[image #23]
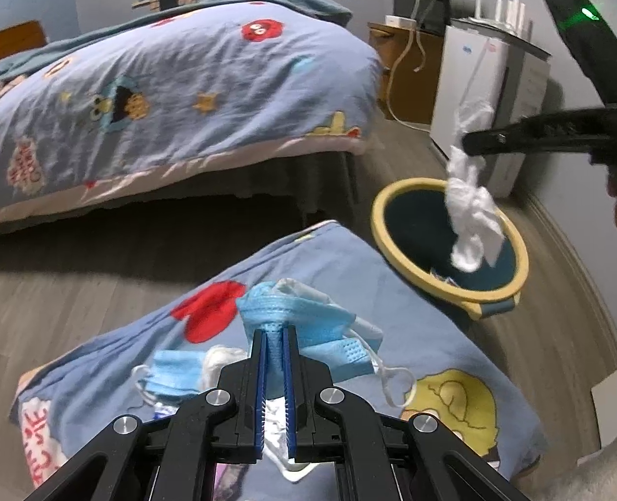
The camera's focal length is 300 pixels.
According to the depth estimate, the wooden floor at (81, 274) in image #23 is 63.3 centimeters from the camera.
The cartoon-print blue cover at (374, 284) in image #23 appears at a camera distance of 36.2 centimeters.
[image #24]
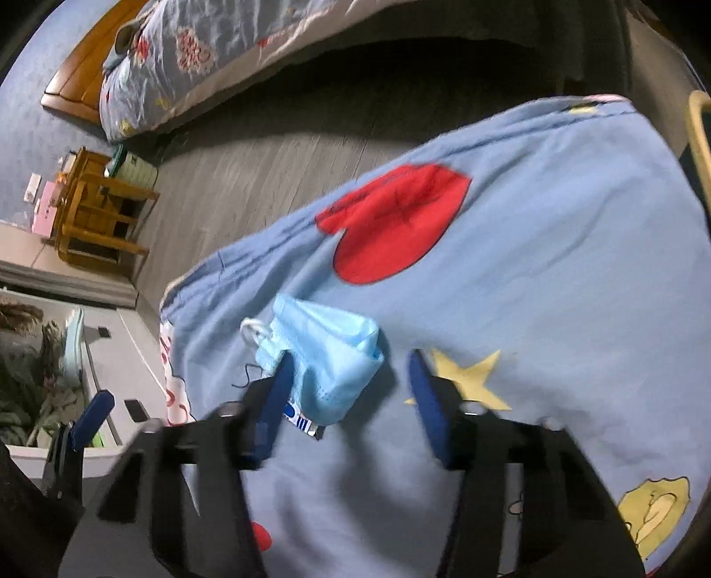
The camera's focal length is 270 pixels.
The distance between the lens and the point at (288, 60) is 36.7 centimeters.
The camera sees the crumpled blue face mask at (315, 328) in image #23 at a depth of 13.3 centimeters.
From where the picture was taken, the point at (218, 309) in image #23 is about 32.6 centimeters away.
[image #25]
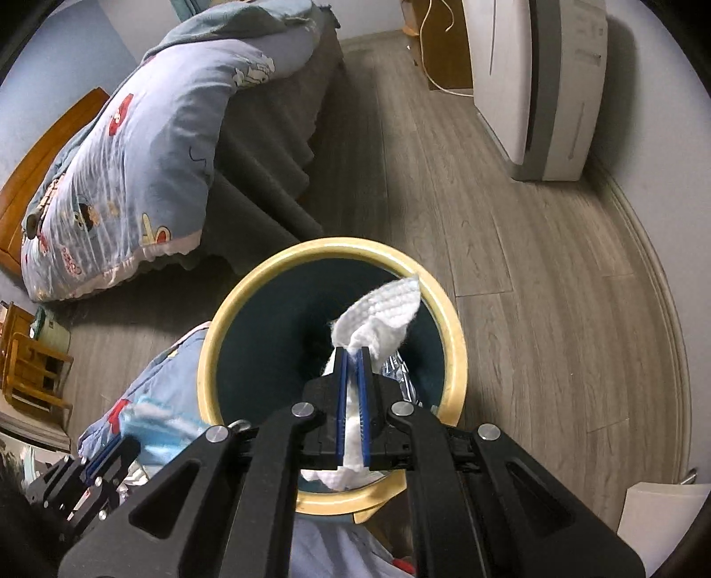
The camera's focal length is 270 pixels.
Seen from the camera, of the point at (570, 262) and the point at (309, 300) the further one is the point at (570, 262).
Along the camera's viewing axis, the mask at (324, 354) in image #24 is 12.5 centimeters out.
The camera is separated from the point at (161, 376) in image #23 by 25.1 centimeters.
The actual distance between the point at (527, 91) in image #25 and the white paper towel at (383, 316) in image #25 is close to 59.7 centimeters.
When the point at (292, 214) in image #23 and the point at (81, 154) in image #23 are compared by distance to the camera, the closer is the point at (81, 154) in image #23.
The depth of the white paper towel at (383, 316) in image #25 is 11.5 centimeters.
